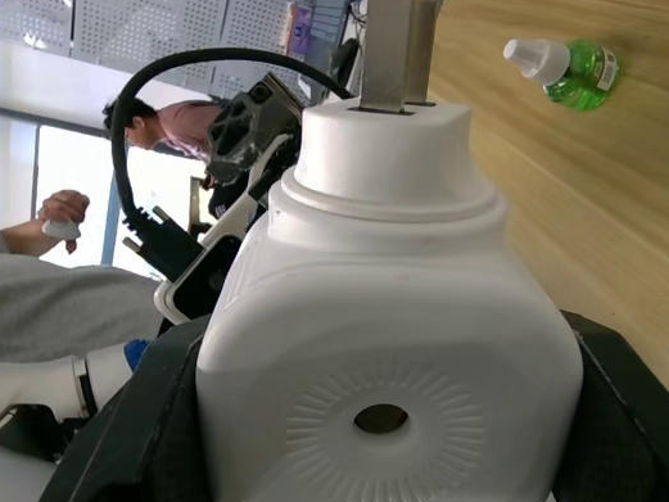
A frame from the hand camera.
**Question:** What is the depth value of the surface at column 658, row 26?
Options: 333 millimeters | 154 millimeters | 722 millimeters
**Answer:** 333 millimeters

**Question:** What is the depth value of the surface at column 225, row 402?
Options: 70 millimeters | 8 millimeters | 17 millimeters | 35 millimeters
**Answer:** 70 millimeters

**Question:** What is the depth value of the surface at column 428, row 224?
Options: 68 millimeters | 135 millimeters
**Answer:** 68 millimeters

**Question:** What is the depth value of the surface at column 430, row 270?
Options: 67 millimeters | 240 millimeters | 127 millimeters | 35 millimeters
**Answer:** 67 millimeters

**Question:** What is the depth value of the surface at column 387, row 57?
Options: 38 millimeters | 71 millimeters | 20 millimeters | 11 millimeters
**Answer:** 71 millimeters

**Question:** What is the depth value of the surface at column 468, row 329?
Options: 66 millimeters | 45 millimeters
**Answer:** 66 millimeters

